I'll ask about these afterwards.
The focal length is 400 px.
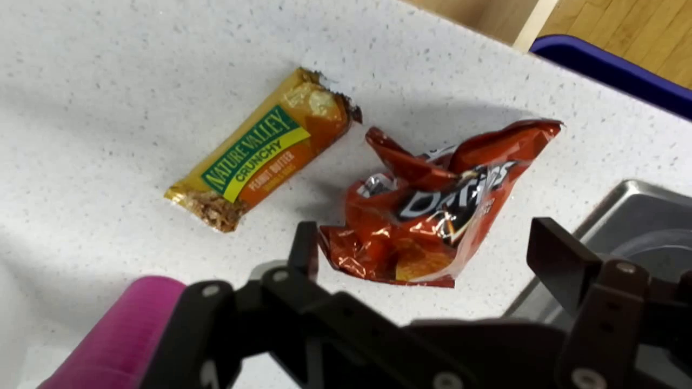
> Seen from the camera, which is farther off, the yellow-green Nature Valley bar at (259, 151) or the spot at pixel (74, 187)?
The spot at pixel (74, 187)
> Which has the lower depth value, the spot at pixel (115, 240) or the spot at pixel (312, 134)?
The spot at pixel (312, 134)
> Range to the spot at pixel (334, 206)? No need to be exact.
Roughly 27 cm
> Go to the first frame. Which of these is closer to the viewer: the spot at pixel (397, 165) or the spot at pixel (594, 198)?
The spot at pixel (397, 165)
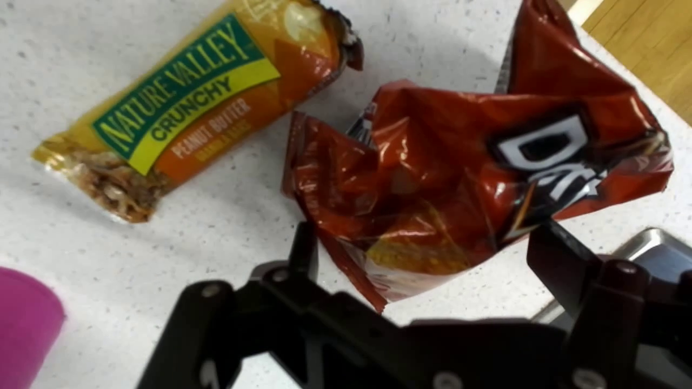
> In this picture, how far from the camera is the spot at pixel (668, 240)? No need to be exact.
Roughly 21 cm
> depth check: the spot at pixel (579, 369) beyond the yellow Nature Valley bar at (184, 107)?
No
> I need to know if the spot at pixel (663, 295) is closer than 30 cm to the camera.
Yes
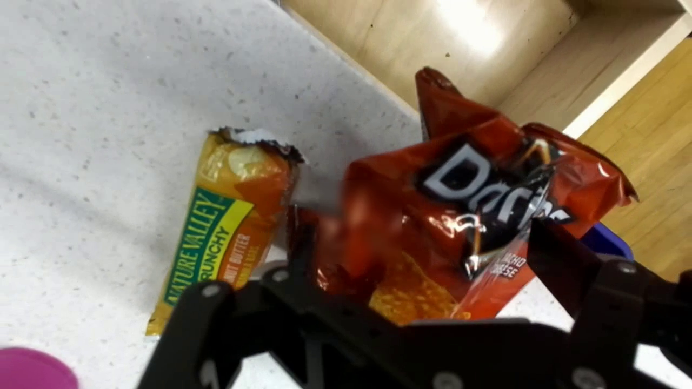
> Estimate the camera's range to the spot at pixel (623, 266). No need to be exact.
Roughly 12 cm
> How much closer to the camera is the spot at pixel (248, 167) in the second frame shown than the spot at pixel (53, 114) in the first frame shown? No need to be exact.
6 cm
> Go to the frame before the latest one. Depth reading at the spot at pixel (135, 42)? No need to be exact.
Roughly 15 cm
